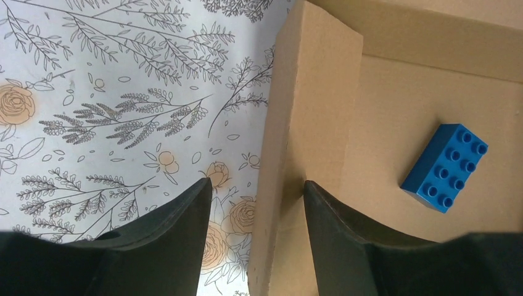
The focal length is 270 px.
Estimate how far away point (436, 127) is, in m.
0.220
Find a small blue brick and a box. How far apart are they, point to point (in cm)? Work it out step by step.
Small blue brick: at (454, 150), depth: about 20.1 cm
Box: at (395, 69), depth: about 21.0 cm
Offset in the image plane: about 7.7 cm
Depth offset = 21.0 - 20.1 = 0.9 cm
Distance = sqrt(offset in the image plane^2 + depth offset^2) = sqrt(7.7^2 + 0.9^2) = 7.8 cm
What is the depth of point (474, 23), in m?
0.154
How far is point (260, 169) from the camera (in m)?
0.198
